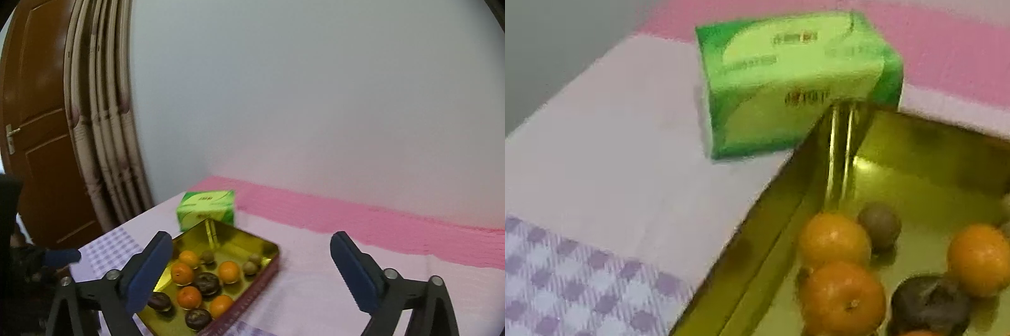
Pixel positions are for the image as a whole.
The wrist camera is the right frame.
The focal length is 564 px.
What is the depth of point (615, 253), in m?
0.323
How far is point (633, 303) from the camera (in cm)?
29.7
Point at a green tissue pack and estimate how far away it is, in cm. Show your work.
Location: (801, 85)
Edge pixels: (703, 93), (902, 73)
Size in the image = sqrt((902 - 703)^2 + (93 - 73)^2) = 200 px
Physical size ≈ 13.3 cm
Depth = focal length * physical size / size in the image = 564 * 13.3 / 200 = 37.5 cm
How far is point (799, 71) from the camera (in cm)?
35.6
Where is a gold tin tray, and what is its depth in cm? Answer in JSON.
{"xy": [709, 322], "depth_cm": 25.9}
